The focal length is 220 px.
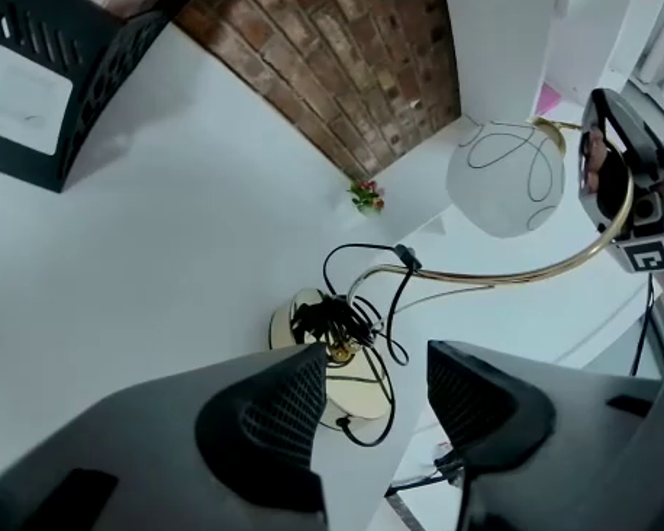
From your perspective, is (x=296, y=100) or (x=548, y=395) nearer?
(x=548, y=395)

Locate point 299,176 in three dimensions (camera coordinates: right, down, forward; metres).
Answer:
(-0.086, -0.217, 0.517)

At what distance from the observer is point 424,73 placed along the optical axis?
0.430 m

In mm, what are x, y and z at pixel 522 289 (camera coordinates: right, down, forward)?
(767, 124, 689)

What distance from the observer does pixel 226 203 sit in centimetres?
30.5

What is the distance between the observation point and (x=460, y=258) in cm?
78.3

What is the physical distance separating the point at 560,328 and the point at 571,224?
0.459 m

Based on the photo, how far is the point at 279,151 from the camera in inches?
17.34

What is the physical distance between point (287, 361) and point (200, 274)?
0.194m

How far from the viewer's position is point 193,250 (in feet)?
0.803

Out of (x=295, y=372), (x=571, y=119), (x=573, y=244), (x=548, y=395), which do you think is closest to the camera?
(x=548, y=395)

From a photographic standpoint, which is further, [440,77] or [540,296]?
[540,296]

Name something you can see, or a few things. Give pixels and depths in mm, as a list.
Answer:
- white worktop (205, 272): 248 mm

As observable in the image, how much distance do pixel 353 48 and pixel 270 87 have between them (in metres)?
0.202

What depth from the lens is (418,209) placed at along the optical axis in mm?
558

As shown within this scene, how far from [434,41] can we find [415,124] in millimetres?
280

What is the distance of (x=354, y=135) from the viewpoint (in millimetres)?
587

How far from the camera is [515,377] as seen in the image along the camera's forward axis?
55 mm
